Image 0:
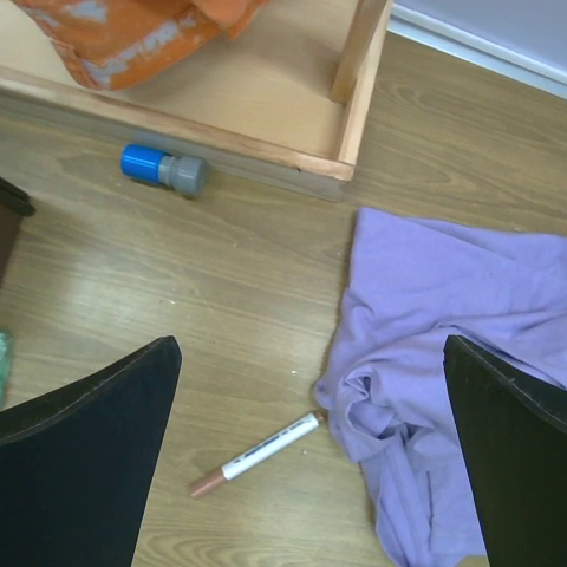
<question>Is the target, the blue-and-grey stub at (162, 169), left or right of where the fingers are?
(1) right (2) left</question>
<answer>2</answer>
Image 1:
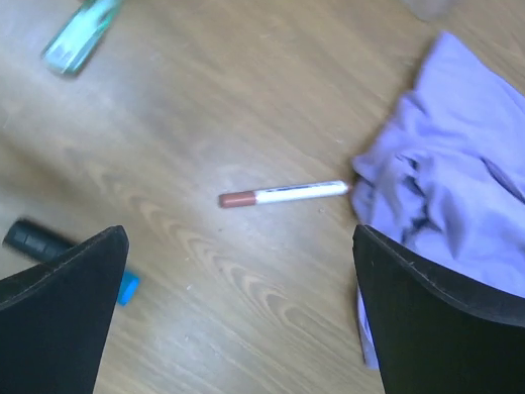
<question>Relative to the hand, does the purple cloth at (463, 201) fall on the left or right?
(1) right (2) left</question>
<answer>1</answer>
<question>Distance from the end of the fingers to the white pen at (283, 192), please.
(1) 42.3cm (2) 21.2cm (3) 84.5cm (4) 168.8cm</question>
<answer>2</answer>
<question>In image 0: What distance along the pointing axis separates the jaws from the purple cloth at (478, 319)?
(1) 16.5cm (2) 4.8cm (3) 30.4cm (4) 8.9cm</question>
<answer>1</answer>
